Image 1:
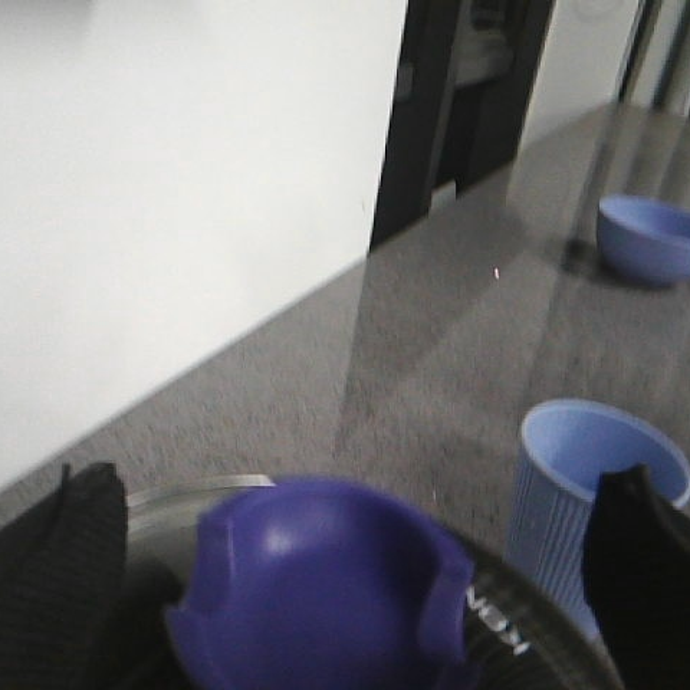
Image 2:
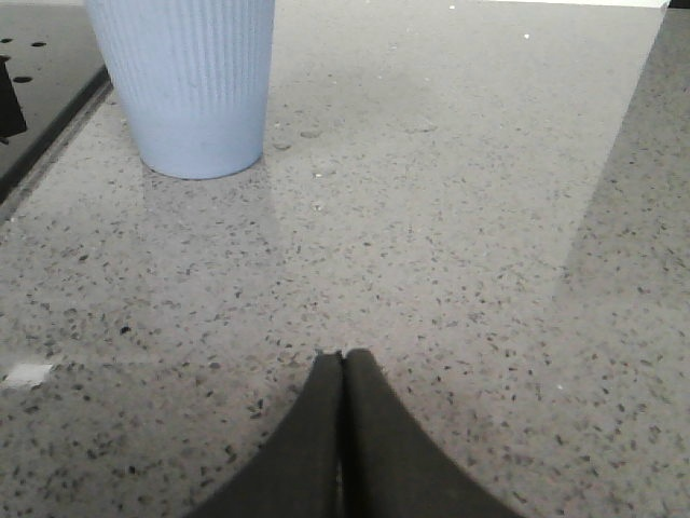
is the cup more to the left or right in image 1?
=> Right.
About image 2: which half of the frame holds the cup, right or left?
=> Left.
